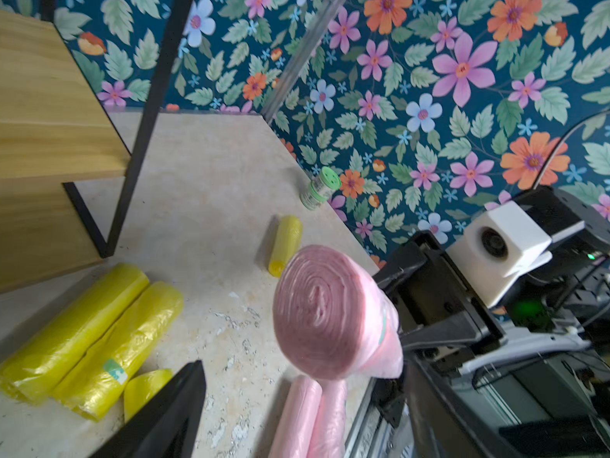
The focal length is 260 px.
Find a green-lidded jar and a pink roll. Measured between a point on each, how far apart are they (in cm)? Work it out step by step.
Green-lidded jar: at (324, 184), depth: about 68.5 cm
Pink roll: at (290, 444), depth: about 34.3 cm
Gap in the image plane: about 38.0 cm
Depth gap = 68.5 - 34.3 = 34.2 cm
Straight-line distance = sqrt(gap in the image plane^2 + depth gap^2) = sqrt(38.0^2 + 34.2^2) = 51.1 cm
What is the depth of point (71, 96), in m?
0.26
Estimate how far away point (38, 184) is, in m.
0.21
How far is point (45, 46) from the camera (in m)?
0.27
